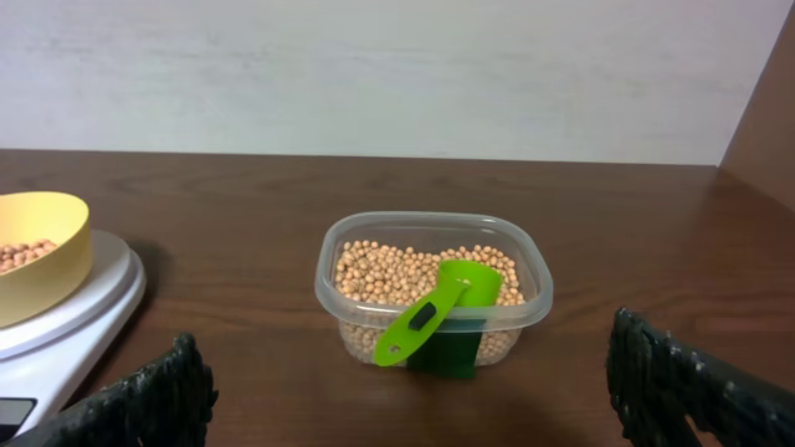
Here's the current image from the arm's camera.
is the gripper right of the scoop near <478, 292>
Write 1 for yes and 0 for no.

0

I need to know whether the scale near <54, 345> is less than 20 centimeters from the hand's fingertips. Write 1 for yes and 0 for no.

0

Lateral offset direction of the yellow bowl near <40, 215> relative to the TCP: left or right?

left

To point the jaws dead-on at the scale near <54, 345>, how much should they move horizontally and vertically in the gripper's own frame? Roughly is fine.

left by 23 centimeters, then down by 12 centimeters

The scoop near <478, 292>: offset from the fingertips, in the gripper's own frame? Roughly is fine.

right by 6 centimeters, then down by 9 centimeters, then forward by 17 centimeters

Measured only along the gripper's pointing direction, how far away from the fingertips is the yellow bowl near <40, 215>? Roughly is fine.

22 centimeters

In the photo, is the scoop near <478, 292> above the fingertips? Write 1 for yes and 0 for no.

1

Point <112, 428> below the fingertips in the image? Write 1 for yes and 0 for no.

1

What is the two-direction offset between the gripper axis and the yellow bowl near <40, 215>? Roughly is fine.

left by 28 centimeters, then down by 6 centimeters

